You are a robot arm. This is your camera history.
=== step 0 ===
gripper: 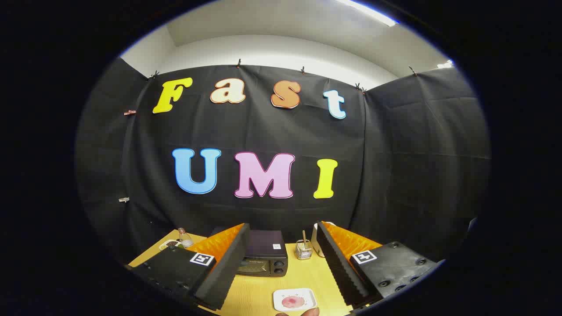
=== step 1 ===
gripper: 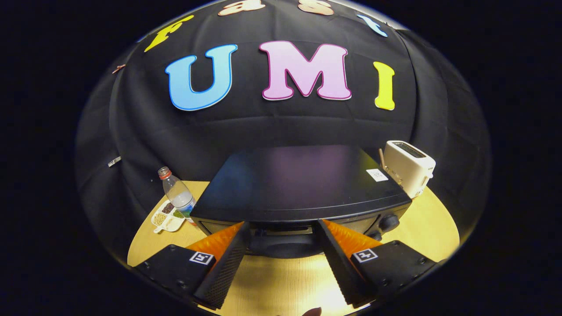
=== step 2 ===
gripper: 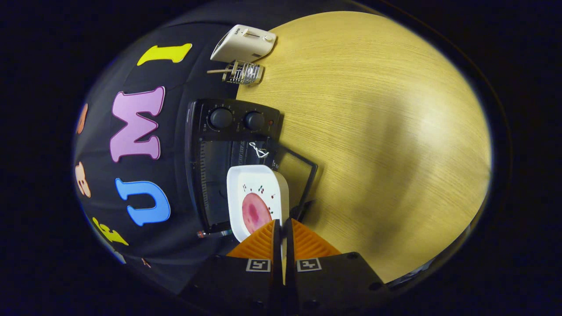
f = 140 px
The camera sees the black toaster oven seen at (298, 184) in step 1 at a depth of 19.1cm.
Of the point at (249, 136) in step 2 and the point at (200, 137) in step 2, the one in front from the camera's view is the point at (200, 137) in step 2.
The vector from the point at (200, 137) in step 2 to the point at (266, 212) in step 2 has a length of 16.7cm.
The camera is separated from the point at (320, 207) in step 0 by 88.2cm.
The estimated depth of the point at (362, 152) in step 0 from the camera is 95.1cm.
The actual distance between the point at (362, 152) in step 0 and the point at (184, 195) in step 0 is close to 127.8cm.
